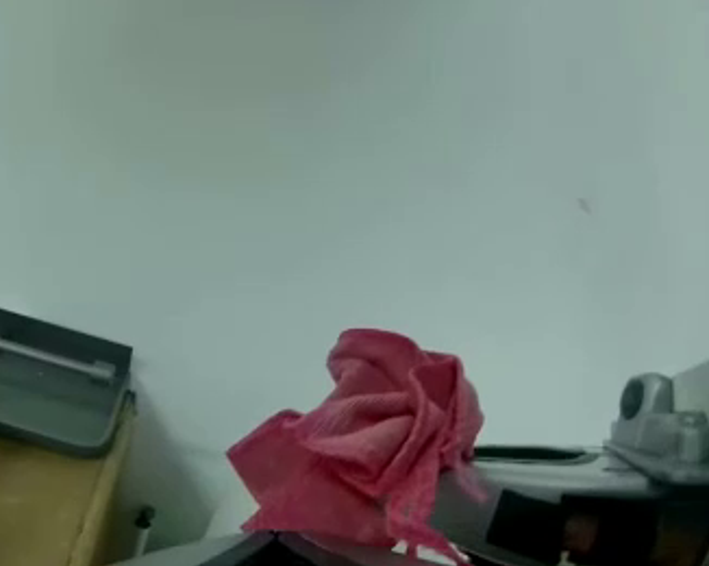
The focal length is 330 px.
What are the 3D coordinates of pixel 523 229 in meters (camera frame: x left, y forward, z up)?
(-0.188, 0.375, 0.064)

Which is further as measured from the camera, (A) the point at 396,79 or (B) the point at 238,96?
(A) the point at 396,79

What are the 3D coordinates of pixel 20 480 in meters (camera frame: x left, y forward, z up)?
(0.233, 0.126, -0.128)

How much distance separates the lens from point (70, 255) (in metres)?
0.220

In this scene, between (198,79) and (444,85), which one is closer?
(198,79)

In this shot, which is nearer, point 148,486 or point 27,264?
point 27,264

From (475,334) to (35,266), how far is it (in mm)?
460

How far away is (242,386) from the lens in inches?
12.15

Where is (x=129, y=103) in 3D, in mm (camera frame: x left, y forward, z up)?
(163, 216, 152)

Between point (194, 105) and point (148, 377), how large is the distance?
251mm

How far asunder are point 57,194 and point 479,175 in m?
0.382

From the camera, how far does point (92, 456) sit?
0.177 meters

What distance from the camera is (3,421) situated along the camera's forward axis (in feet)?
0.467

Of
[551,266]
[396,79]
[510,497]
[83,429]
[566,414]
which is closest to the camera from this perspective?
[510,497]

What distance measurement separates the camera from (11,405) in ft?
0.526

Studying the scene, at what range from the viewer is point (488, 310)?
387mm

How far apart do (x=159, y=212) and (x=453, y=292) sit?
0.972 feet

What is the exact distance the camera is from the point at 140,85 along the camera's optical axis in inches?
8.48

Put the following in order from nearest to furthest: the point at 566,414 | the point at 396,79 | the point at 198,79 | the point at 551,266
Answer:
1. the point at 198,79
2. the point at 396,79
3. the point at 551,266
4. the point at 566,414

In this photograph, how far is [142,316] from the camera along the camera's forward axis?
0.256m

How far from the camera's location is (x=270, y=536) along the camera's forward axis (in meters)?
0.080

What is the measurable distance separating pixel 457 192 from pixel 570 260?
7.89 inches

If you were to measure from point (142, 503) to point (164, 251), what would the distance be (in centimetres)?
33.7
